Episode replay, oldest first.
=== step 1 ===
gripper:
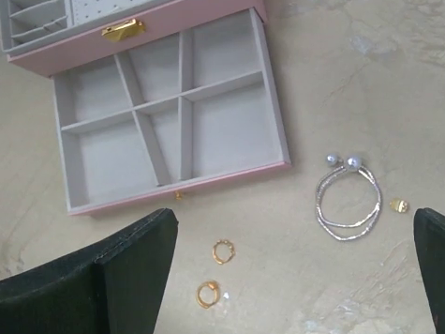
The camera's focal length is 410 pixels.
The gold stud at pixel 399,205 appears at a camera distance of 12.7 inches.
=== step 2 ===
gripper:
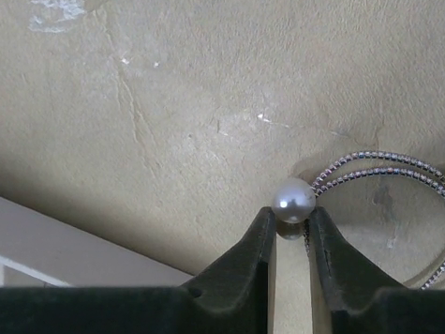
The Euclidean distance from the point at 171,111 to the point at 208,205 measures 1.5 inches.
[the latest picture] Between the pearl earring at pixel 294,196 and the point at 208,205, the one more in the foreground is the pearl earring at pixel 294,196.
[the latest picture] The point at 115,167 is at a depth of 6.8 inches.
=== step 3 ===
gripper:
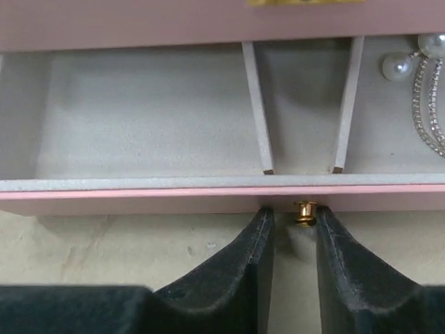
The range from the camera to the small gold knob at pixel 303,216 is 5.4 inches.
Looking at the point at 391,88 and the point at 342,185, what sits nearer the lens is the point at 342,185.
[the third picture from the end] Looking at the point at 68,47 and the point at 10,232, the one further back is the point at 10,232.
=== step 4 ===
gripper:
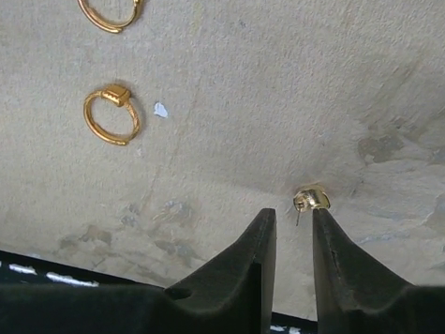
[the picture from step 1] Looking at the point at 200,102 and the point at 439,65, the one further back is the point at 200,102.
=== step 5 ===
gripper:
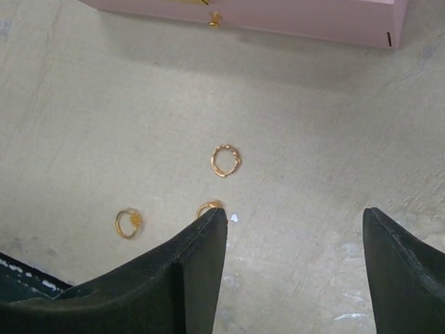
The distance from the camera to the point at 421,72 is 9.0 inches.
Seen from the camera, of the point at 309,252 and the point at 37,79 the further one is the point at 37,79.
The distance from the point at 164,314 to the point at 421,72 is 8.5 inches.
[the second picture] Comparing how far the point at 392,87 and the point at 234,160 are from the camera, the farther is the point at 234,160.
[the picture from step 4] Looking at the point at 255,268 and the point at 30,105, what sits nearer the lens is the point at 255,268.
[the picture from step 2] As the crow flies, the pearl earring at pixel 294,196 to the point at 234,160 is 1.1 inches.
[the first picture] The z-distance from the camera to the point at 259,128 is 14.9 inches.
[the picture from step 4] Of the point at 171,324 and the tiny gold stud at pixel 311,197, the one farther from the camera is the tiny gold stud at pixel 311,197.
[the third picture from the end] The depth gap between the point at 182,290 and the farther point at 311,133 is 3.0 inches.
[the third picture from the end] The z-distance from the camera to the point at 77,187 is 5.6 inches.
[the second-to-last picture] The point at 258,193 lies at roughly 6.4 inches from the camera.
